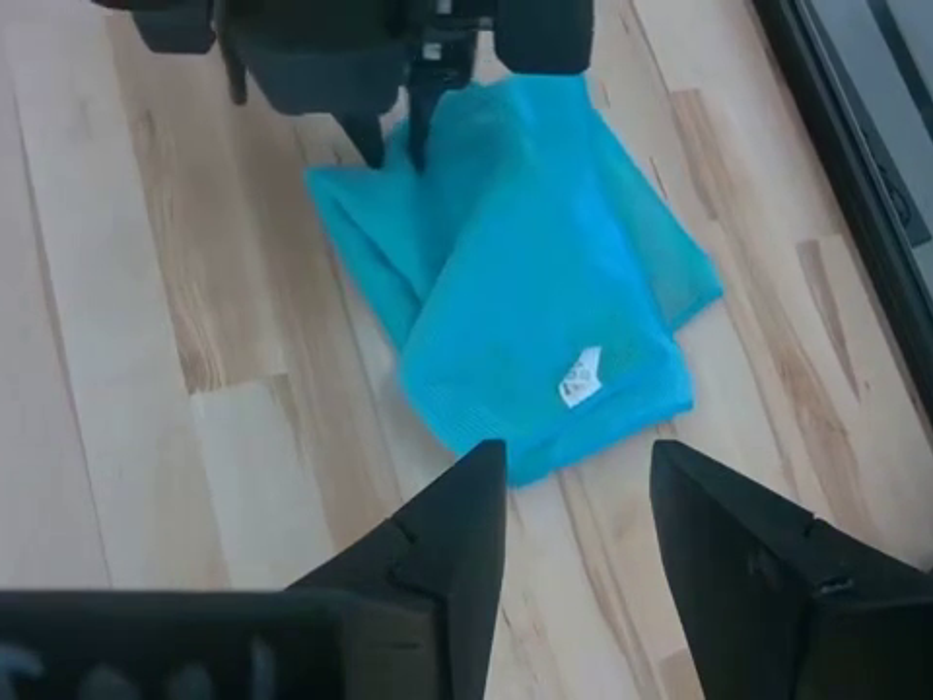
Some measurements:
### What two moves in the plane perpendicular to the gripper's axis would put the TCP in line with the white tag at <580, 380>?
Right 1.9 cm; down 6.8 cm.

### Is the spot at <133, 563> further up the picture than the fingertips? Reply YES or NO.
NO.

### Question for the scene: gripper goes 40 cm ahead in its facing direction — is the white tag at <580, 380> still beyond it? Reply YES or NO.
NO.

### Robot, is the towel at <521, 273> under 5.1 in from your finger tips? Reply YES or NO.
NO.

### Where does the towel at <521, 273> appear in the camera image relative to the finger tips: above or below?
Above.

